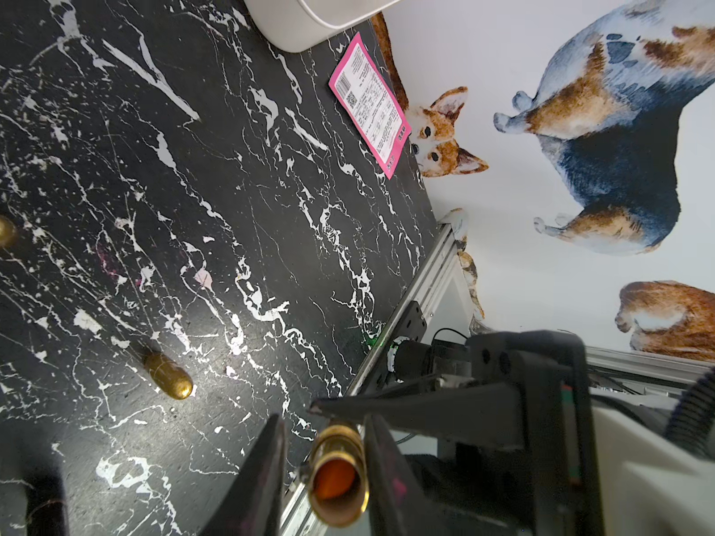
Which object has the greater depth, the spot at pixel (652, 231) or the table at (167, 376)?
the spot at pixel (652, 231)
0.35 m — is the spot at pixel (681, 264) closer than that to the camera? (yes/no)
no
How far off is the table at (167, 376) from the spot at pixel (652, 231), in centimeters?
65.2 cm
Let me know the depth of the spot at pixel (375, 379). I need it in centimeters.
46.7 cm
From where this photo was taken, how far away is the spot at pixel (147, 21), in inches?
9.1 in
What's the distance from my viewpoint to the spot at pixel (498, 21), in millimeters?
423 mm
